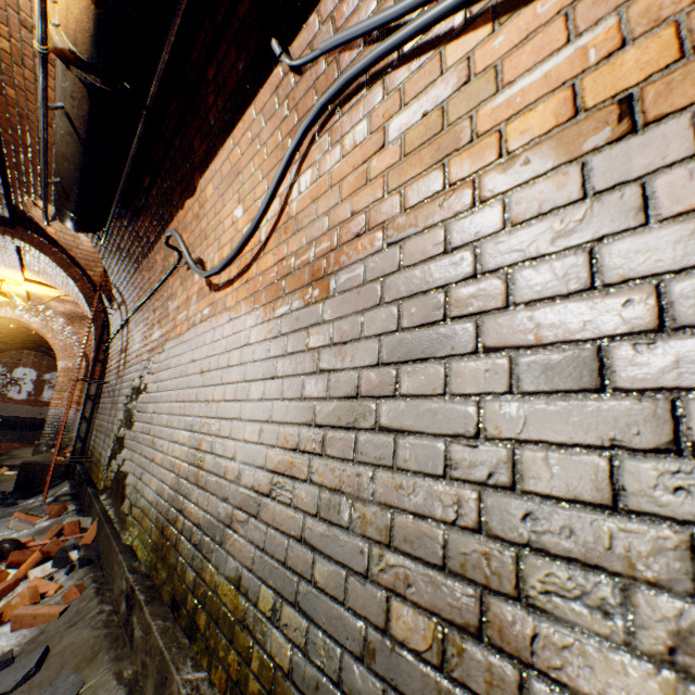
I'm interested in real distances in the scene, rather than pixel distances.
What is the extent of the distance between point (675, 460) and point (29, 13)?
15.5 ft

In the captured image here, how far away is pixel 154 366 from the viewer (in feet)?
10.8

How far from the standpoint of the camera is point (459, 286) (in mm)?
849

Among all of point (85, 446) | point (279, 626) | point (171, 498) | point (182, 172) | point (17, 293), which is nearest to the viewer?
point (279, 626)

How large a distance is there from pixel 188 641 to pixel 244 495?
80 centimetres

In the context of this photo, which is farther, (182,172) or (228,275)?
(182,172)

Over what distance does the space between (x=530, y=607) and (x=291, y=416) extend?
914 mm

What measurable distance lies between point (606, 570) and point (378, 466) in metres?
0.51

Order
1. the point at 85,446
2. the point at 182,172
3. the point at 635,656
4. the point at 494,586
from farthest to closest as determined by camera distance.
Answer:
the point at 85,446 > the point at 182,172 > the point at 494,586 > the point at 635,656

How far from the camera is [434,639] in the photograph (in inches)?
28.6

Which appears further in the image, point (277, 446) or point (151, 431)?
point (151, 431)

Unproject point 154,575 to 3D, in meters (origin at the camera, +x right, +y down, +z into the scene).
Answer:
(-1.21, 1.42, 2.17)

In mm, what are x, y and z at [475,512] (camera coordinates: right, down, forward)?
(263, 339, 715)

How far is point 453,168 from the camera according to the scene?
3.04 feet

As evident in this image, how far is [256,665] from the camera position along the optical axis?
1.18 meters

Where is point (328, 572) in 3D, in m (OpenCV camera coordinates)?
(-0.05, 0.65, 1.00)

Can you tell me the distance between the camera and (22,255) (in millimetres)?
7625

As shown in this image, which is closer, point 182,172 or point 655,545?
point 655,545

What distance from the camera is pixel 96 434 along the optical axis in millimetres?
6031

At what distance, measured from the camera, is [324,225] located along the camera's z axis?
54.6 inches

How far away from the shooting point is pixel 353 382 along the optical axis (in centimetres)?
108

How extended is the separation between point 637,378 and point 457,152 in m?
0.70

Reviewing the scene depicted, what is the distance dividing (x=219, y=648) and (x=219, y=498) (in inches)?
22.1
